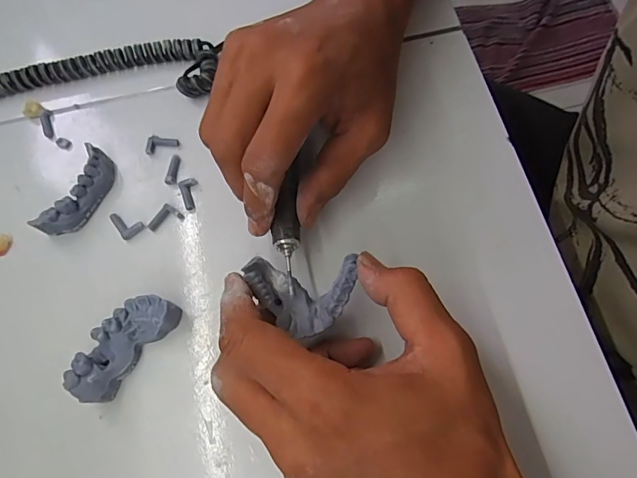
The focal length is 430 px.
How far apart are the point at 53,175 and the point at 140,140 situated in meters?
0.06

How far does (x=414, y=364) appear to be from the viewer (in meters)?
0.19

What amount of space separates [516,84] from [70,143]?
3.766 feet

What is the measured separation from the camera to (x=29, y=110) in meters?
0.31

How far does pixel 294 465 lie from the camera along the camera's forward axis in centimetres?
17.9

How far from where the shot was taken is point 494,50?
1.17m

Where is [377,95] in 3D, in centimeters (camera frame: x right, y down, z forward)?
(3.3, -8.0, 24.0)

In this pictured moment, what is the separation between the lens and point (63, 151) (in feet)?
1.01

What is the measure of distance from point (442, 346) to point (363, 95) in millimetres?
134

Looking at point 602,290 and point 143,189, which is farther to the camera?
point 602,290

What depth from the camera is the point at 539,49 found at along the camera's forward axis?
3.800ft

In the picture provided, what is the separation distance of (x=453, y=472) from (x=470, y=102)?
0.765 feet

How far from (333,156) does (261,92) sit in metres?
0.06

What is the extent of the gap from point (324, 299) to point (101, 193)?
6.61 inches

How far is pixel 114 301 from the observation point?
0.28m

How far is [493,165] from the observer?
293mm

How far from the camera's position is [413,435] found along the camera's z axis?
0.17 m

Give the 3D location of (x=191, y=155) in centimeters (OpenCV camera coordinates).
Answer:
(-8.7, -5.7, 29.9)

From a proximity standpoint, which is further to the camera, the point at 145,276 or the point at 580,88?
the point at 580,88

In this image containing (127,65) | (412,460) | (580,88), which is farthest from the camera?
(580,88)

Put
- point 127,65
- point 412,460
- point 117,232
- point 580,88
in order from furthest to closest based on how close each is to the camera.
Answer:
point 580,88 > point 127,65 > point 117,232 > point 412,460

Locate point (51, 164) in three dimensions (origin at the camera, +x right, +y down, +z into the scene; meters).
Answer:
(-0.186, -0.052, 0.303)

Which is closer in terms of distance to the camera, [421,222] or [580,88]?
[421,222]
